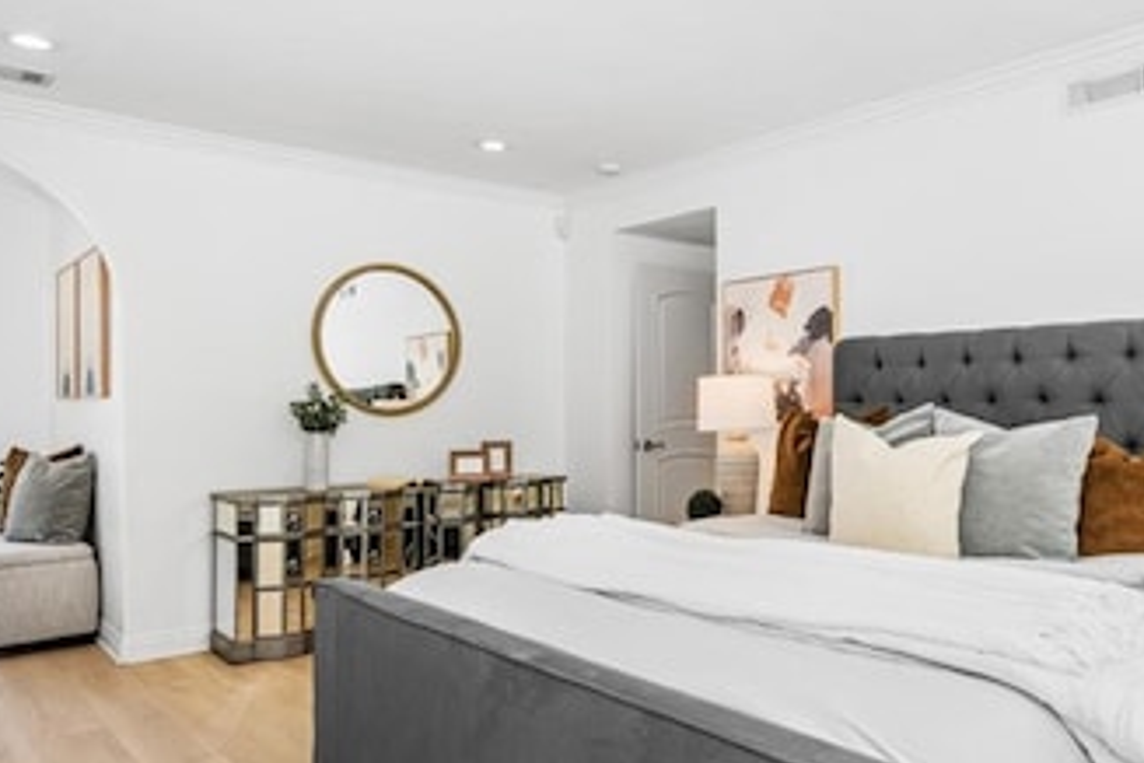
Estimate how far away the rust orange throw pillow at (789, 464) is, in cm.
348.2
